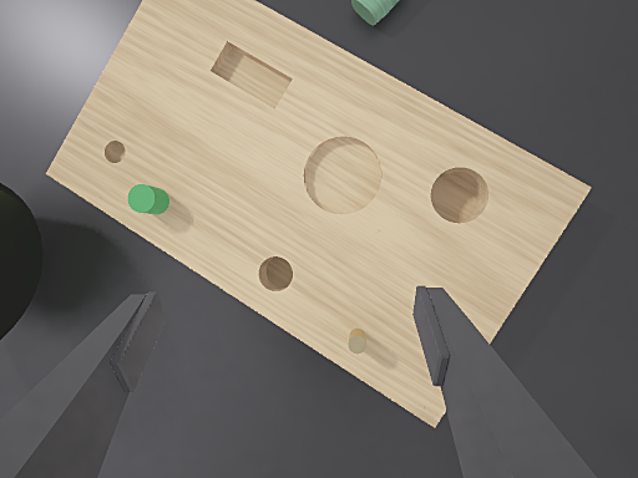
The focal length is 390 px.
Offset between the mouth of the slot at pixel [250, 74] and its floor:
6 millimeters
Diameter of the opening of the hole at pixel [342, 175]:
34 millimeters
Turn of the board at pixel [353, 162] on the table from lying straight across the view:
32°
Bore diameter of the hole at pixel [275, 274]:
15 millimeters
